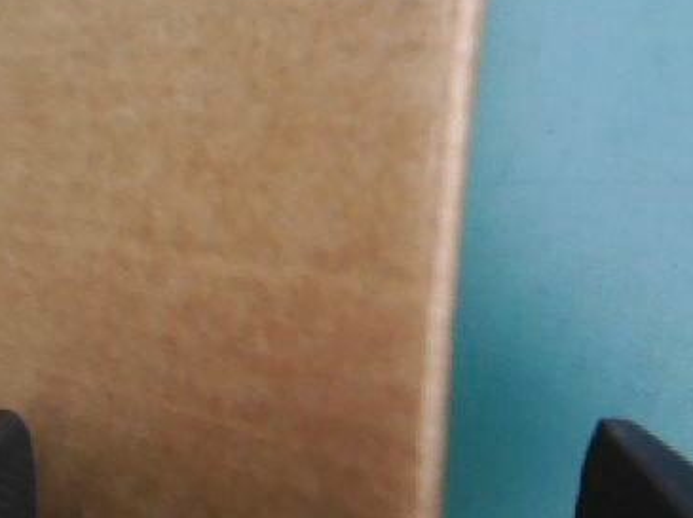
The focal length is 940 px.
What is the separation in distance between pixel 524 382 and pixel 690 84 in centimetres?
7.0

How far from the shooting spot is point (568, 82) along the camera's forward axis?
19.9cm

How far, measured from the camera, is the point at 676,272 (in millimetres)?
196

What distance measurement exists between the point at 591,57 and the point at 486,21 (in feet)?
0.075

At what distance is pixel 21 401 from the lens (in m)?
0.134

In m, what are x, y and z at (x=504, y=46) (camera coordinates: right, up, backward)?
(0.033, 0.045, -0.200)

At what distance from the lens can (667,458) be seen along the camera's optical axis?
10.9cm

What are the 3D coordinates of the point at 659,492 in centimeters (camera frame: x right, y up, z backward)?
(3.3, -2.4, -10.1)

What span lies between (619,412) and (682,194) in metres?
0.047

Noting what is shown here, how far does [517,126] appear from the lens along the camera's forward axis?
0.200 metres

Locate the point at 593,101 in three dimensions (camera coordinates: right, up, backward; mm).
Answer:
(51, 33, -198)

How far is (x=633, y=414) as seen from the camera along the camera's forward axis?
0.197 metres

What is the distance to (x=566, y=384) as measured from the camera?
7.81 inches

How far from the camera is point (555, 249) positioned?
199mm

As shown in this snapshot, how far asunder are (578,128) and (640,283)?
0.114 feet

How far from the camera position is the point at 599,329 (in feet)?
0.649
